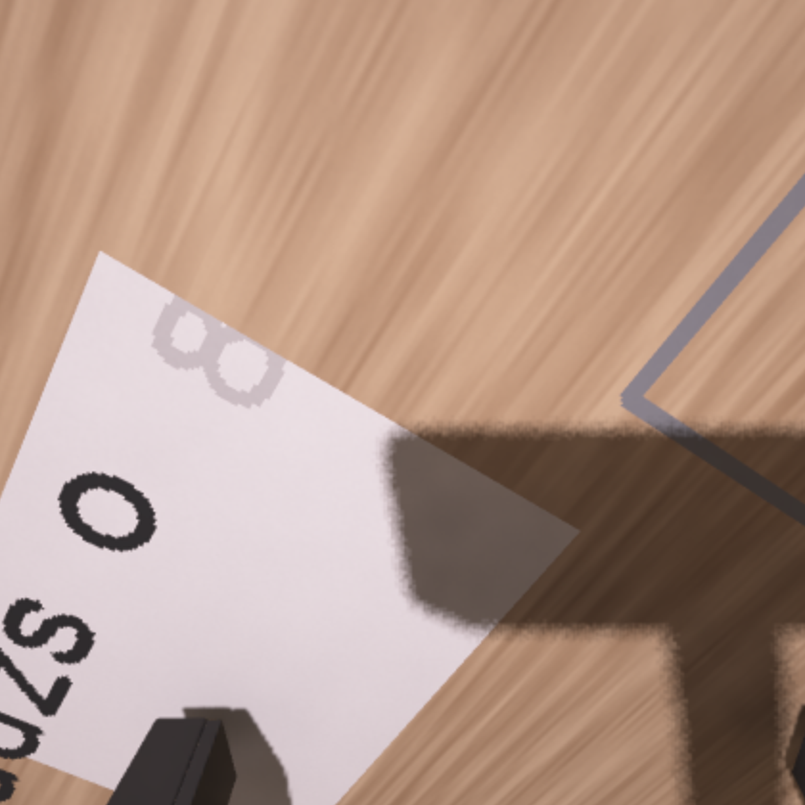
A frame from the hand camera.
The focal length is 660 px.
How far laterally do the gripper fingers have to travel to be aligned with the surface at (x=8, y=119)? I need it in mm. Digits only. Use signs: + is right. -57
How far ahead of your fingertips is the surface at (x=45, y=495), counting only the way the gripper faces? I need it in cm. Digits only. 0.7
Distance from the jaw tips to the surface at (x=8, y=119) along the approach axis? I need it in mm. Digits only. 8
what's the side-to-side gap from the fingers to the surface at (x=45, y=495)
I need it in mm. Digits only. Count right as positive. -66
